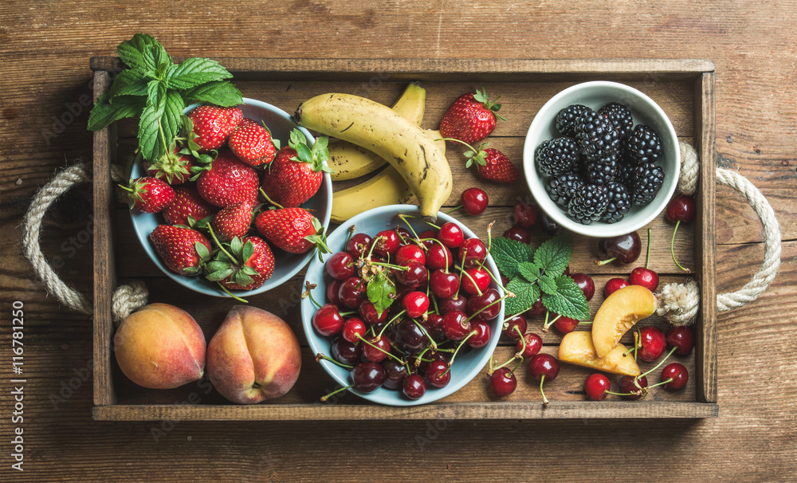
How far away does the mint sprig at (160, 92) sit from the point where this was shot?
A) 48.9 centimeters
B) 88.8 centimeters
A) 48.9 centimeters
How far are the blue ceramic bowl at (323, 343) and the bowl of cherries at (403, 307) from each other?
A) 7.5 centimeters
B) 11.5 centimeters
A) 7.5 centimeters
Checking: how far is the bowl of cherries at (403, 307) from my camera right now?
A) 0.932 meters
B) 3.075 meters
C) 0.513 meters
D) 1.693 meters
C) 0.513 meters
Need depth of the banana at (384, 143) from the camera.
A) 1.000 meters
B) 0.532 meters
B) 0.532 meters
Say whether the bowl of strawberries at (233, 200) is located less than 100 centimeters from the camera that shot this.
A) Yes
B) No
A) Yes
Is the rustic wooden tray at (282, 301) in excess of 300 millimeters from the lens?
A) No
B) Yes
B) Yes
